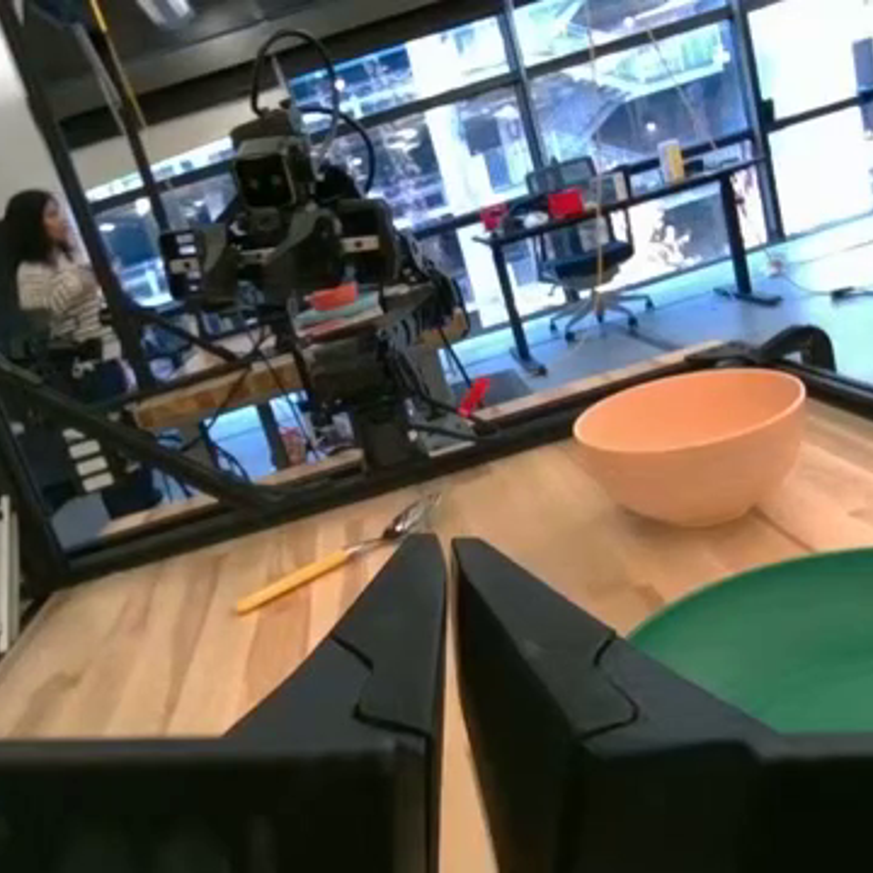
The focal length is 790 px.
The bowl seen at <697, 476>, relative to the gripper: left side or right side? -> right
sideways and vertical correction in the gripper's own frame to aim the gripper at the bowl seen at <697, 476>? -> right by 178mm, down by 137mm
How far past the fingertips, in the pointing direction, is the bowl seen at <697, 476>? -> approx. 350mm
